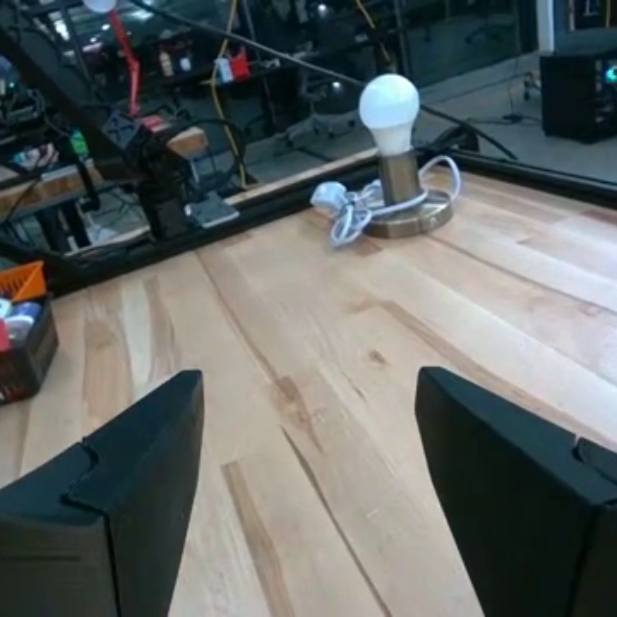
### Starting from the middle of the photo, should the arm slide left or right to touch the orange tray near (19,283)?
Left.

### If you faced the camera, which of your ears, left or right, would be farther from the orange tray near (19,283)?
Left.

